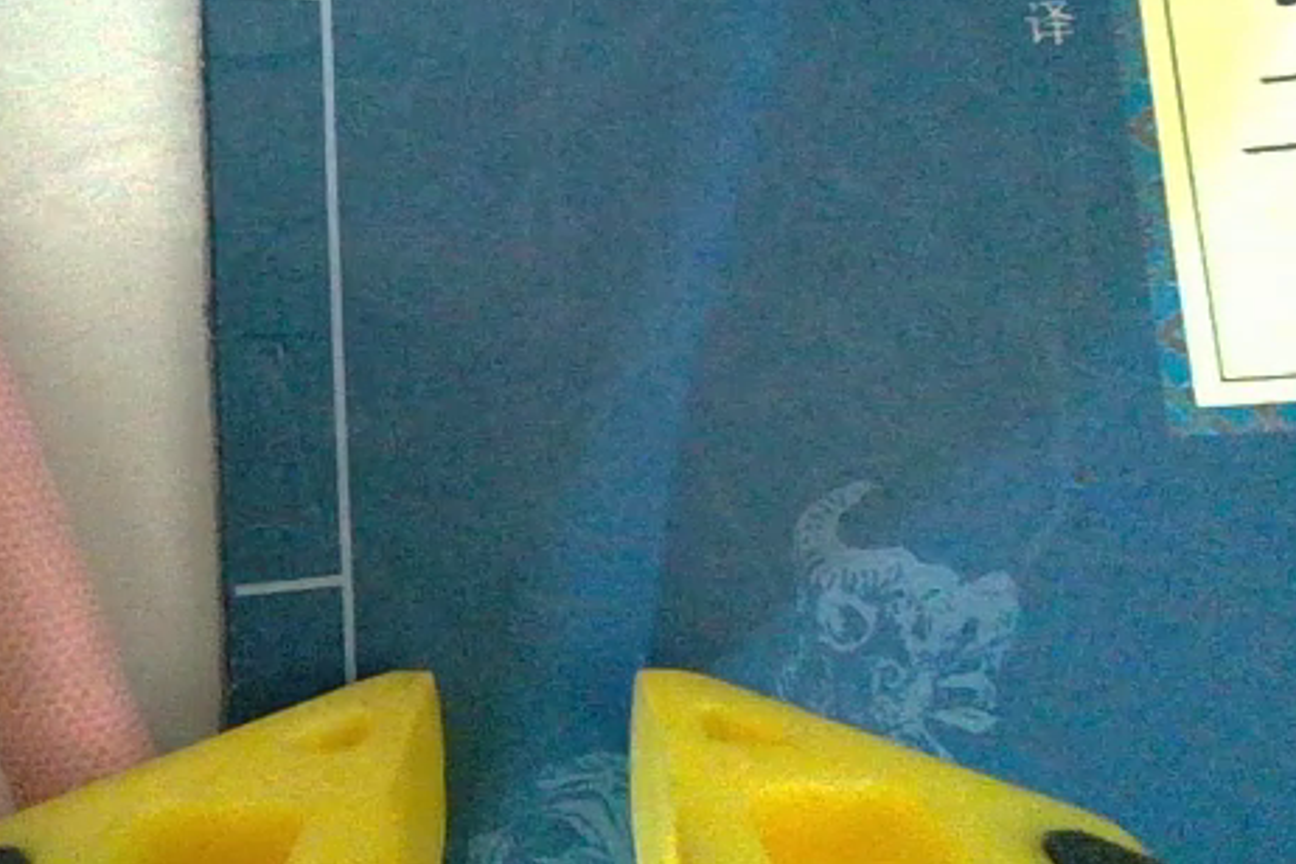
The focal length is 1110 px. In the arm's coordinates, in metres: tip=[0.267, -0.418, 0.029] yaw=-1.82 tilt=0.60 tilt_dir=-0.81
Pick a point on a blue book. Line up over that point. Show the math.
Blue book: at (736, 208)
Spot straight below the gripper: (533, 728)
Error right in the image ≈ 0.019 m
Error up in the image ≈ 0.045 m
Image right, in the arm's axes = (cos(yaw), sin(yaw)) = (cos(-1.82), sin(-1.82)) = (-0.247, -0.969)
Image up, in the arm's axes = (-sin(yaw), cos(yaw)) = (0.969, -0.247)
Move = error right · image right + error up · image up = 0.019 · (-0.247, -0.969) + 0.045 · (0.969, -0.247) = (0.039, -0.030) m
New position = tip + move = (0.267, -0.418) + (0.039, -0.030) = (0.306, -0.448) m
Distance to move = √(0.039² + (-0.030)²) = 0.049 m
Lined up to begin with (within 0.02 m)? 0.049 ≥ 0.02, so no
